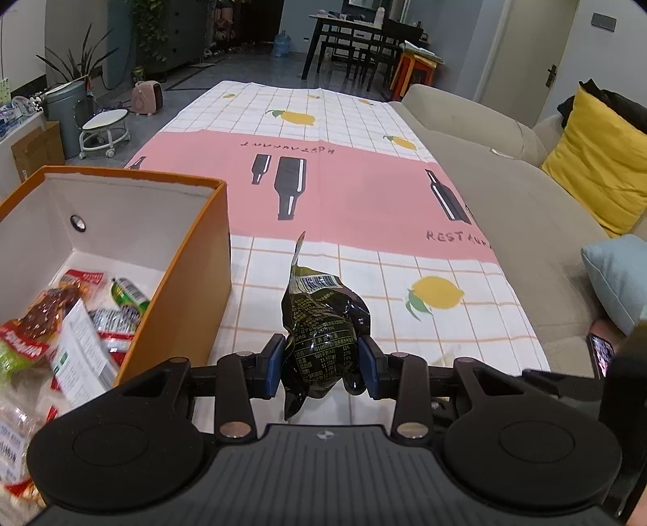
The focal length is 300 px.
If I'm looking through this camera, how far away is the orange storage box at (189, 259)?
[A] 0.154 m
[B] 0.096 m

A

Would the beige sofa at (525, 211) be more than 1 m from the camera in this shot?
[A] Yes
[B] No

B

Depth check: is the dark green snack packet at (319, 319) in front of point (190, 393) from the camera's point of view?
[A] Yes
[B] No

B

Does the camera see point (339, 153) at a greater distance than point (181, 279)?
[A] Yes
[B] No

A

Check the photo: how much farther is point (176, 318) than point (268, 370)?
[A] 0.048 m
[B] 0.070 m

A

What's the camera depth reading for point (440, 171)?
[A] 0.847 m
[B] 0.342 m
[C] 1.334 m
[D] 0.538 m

D

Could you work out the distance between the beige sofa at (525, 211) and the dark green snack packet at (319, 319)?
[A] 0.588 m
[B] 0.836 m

A

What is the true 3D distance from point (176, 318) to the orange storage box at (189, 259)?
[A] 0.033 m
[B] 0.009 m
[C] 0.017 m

A

